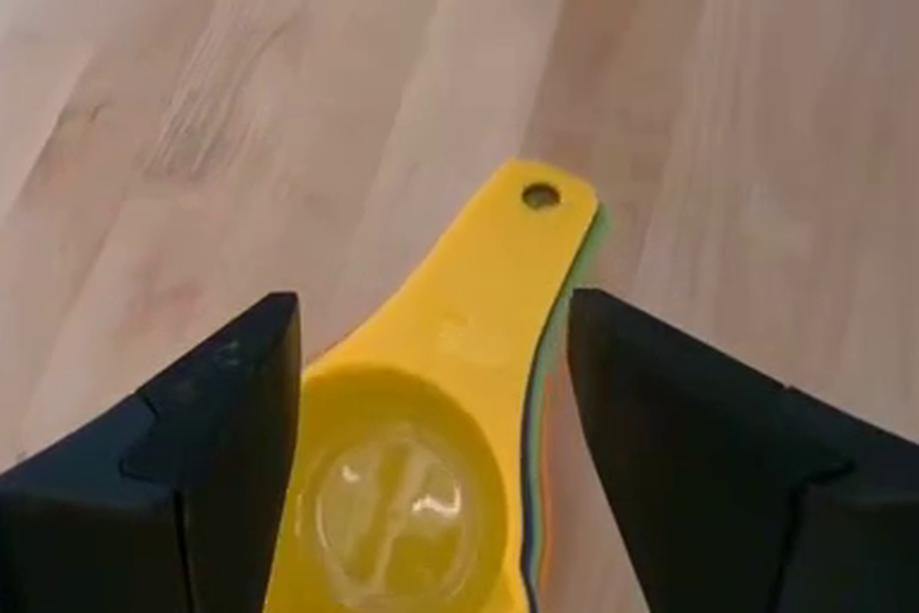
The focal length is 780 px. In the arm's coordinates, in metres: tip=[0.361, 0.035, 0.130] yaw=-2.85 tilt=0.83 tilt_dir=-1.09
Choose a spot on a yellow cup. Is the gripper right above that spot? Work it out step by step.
Yellow cup: at (399, 494)
Where the gripper would land: (483, 431)
Offset right in the picture ≈ -0.022 m
Offset up in the picture ≈ -0.012 m
Picture right, in the arm's axes = (cos(yaw), sin(yaw)) = (cos(-2.85), sin(-2.85)) = (-0.958, -0.287)
Picture up, in the arm's axes = (-sin(yaw), cos(yaw)) = (0.287, -0.958)
Move = offset right · picture right + offset up · picture up = -0.022 · (-0.958, -0.287) + (-0.012) · (0.287, -0.958) = (0.018, 0.018) m
Goal = tip + move = (0.361, 0.035) + (0.018, 0.018) = (0.379, 0.053) m
Length of the move = √(0.018² + 0.018²) = 0.025 m
Lined up (within 0.02 m)? 0.025 ≥ 0.02, so no
